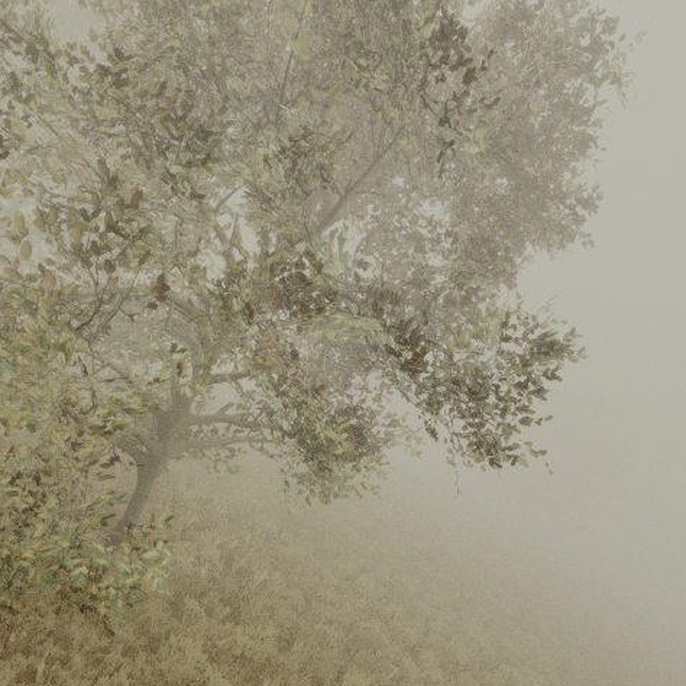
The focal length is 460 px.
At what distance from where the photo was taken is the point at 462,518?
30.7 metres

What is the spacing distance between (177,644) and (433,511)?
72.5 ft

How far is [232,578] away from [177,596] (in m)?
1.20

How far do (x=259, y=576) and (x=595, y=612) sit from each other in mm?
24328

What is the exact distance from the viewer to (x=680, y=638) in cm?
2971

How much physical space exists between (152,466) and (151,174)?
190 inches

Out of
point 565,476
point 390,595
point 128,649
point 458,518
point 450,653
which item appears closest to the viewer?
point 128,649

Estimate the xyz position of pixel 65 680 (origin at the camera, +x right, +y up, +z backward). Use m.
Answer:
(-3.29, -4.05, -5.49)

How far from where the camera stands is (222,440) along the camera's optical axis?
8678mm

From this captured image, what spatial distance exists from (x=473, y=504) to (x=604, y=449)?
21.8 metres

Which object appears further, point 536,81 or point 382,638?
point 382,638

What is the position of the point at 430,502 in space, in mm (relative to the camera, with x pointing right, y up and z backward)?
(6039, -10988, -30420)

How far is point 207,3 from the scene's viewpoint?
5.17 metres

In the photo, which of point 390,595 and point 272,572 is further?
point 390,595

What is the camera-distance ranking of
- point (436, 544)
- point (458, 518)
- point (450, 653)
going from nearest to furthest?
point (450, 653)
point (436, 544)
point (458, 518)

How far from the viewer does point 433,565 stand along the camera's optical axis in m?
17.1

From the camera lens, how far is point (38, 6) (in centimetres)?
576

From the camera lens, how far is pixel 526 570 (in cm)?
2443

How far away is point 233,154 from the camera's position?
6.94 m

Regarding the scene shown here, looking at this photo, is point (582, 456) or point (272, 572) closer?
point (272, 572)

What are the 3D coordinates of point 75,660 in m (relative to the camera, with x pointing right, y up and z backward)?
(-3.24, -3.90, -5.64)
